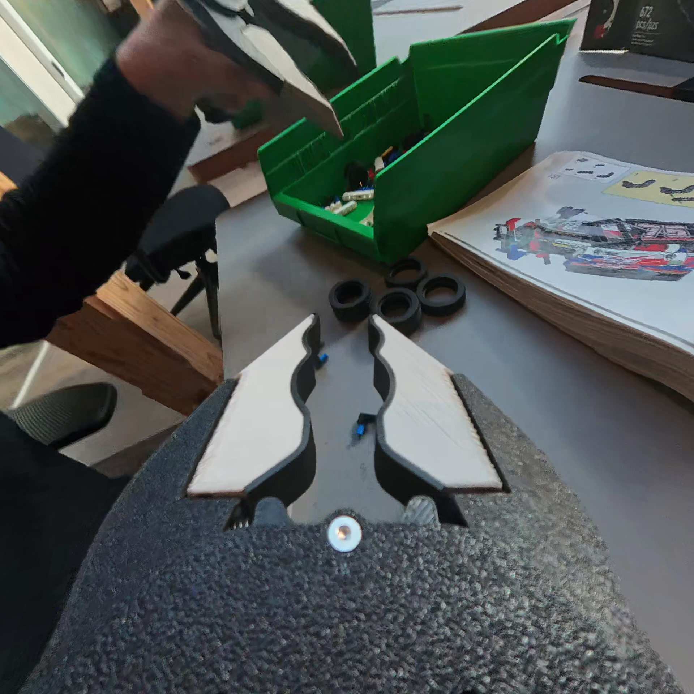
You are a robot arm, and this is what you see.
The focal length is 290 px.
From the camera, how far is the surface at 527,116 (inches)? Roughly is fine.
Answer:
13 in.
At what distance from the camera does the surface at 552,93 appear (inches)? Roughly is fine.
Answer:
16 in.
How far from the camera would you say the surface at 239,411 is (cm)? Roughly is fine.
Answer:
8 cm.
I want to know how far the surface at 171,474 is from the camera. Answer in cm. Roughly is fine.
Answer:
6 cm.
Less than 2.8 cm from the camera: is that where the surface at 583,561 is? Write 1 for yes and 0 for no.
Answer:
0
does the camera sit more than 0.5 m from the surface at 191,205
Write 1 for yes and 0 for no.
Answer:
1
